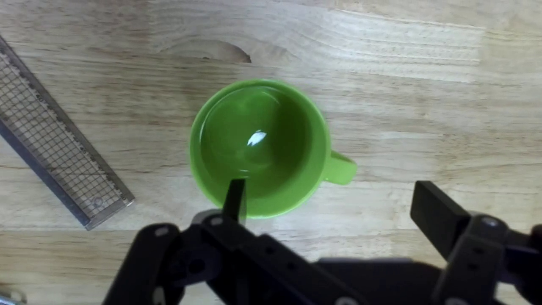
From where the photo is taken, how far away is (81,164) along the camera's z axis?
258 mm

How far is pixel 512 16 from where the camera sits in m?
0.294

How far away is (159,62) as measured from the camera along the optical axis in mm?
252

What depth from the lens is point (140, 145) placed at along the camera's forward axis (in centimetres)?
26.3

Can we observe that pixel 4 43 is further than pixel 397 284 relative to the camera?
Yes

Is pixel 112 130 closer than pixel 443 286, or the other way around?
pixel 443 286

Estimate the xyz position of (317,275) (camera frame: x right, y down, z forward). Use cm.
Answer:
(1.2, 3.1, 8.0)

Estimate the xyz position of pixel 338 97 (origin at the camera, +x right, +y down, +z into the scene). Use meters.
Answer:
(0.060, -0.052, 0.283)

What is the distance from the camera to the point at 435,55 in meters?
0.289

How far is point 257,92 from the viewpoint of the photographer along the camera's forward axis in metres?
0.259

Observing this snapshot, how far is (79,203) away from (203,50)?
16.6 centimetres

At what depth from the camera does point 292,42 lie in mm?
266

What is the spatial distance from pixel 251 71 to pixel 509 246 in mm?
213

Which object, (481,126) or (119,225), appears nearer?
(119,225)

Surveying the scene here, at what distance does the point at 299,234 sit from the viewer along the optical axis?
1.006ft

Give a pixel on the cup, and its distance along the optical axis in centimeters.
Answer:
(262, 148), 27.3 centimeters

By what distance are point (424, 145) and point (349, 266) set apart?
251mm

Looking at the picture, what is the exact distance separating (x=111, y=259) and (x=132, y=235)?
0.030 meters
